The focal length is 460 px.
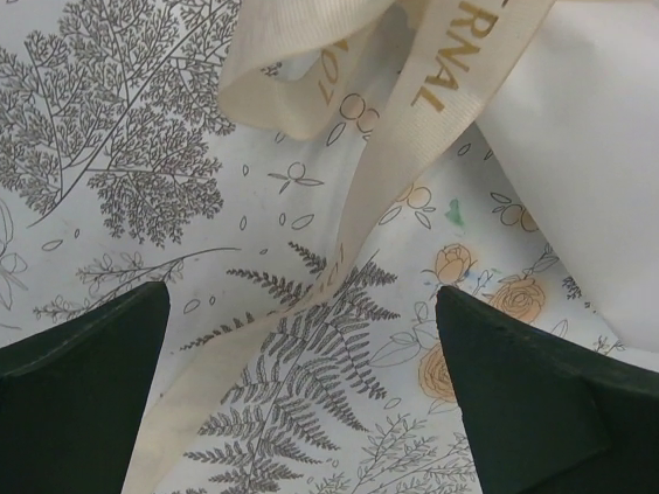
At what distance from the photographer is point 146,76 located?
15.4 cm

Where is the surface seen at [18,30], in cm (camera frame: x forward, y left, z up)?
(14.3, 10.3, 7.1)

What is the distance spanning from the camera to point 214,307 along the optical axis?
0.193m

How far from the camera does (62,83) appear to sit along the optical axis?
15.1 cm

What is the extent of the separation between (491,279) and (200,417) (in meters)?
0.148

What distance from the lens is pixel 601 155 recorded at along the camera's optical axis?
0.396 feet

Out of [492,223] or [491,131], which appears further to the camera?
[492,223]

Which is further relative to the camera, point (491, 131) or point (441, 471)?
point (441, 471)

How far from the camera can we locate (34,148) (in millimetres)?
158

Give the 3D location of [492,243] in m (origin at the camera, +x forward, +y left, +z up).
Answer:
(0.199, -0.069, 0.002)

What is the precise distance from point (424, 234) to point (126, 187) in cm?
12.0

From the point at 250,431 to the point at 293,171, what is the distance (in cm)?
13.0

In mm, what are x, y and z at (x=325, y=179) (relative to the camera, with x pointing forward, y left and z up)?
(178, 2, 26)

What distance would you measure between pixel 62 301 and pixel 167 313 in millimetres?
64

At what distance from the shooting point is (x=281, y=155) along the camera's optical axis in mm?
172

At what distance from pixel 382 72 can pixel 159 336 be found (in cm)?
11.9

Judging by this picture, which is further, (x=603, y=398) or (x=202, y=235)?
(x=202, y=235)

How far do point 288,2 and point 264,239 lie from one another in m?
0.104

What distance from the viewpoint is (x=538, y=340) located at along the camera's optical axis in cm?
10.0

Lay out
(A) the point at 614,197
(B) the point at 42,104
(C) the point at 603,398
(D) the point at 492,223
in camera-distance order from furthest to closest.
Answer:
1. (D) the point at 492,223
2. (B) the point at 42,104
3. (A) the point at 614,197
4. (C) the point at 603,398

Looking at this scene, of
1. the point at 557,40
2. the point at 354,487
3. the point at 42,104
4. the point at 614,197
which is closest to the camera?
the point at 557,40

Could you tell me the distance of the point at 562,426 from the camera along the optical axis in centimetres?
8.0

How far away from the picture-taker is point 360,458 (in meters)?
0.239
